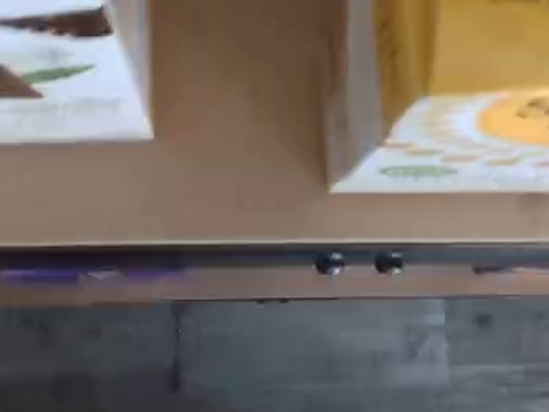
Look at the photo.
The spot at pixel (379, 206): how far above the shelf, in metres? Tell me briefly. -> The spot at pixel (379, 206) is 0.000 metres above the shelf.
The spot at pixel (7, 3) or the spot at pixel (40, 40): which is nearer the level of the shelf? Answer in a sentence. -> Of the spot at pixel (7, 3) and the spot at pixel (40, 40), the spot at pixel (40, 40) is lower.
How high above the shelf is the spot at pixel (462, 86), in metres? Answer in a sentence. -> Relative to the shelf, the height of the spot at pixel (462, 86) is 0.134 metres.
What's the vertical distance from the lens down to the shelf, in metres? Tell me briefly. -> The camera is 0.290 metres above the shelf.
